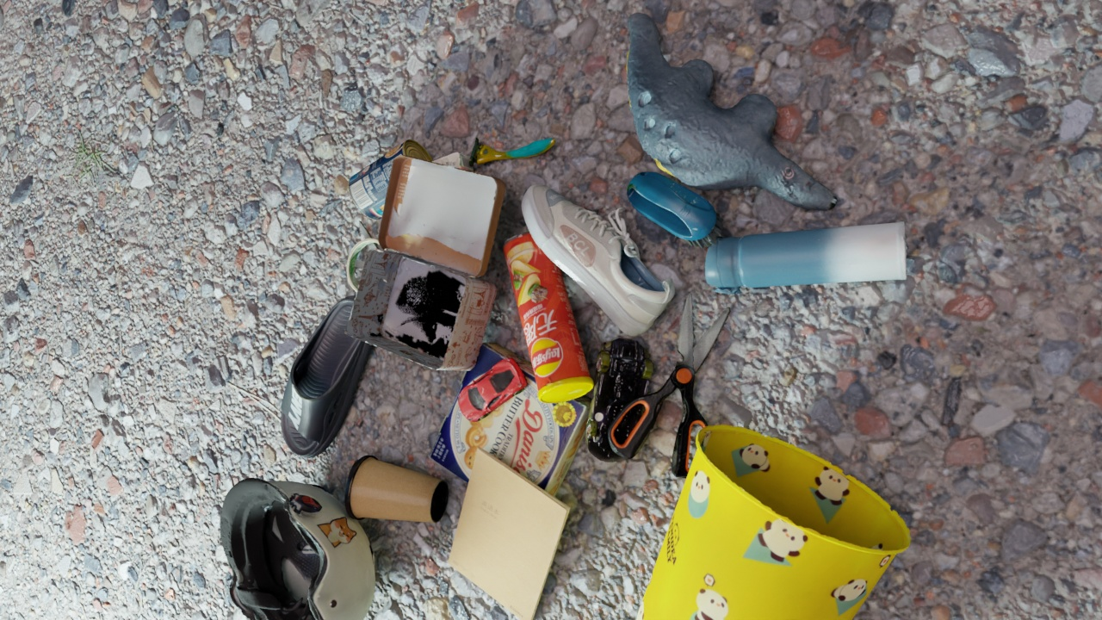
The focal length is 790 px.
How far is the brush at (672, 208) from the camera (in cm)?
94.6
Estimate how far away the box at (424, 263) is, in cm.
105.8
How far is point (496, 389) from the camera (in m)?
1.023
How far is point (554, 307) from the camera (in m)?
0.974
